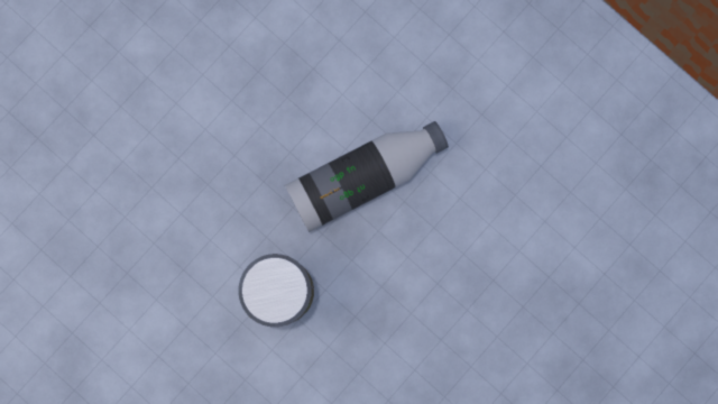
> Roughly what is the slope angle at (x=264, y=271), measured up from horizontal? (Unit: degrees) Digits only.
0
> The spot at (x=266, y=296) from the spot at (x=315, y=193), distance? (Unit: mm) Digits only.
129
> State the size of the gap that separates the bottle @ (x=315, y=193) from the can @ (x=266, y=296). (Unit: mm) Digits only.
32
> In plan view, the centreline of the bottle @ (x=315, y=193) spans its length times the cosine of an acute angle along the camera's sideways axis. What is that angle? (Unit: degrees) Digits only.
27
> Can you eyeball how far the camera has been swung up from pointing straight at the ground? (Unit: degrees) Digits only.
5
